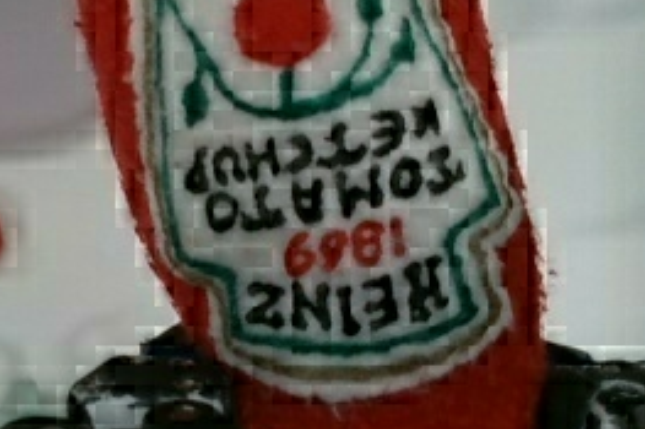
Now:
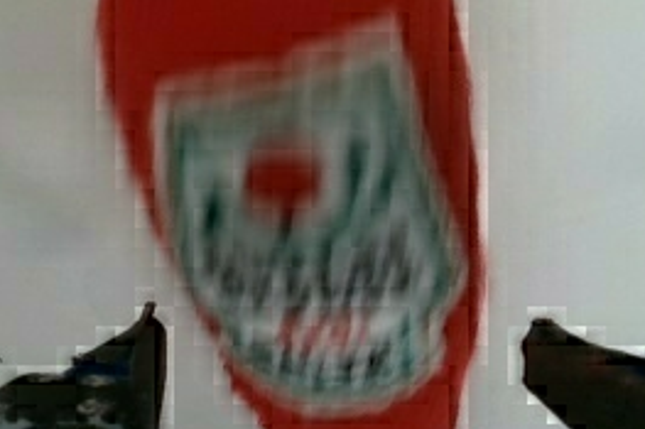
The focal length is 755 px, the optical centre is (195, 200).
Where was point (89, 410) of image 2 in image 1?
on the gripper
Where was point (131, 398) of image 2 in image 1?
on the gripper
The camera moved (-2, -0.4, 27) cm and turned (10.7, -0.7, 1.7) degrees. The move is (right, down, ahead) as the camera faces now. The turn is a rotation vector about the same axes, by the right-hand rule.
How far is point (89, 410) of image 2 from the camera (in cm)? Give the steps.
Match in image 1: it moves with the camera, so can't triangulate
Depth by eye ≈ 11.2 cm
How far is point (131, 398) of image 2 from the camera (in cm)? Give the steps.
Match in image 1: it moves with the camera, so can't triangulate
Depth by eye ≈ 11.8 cm
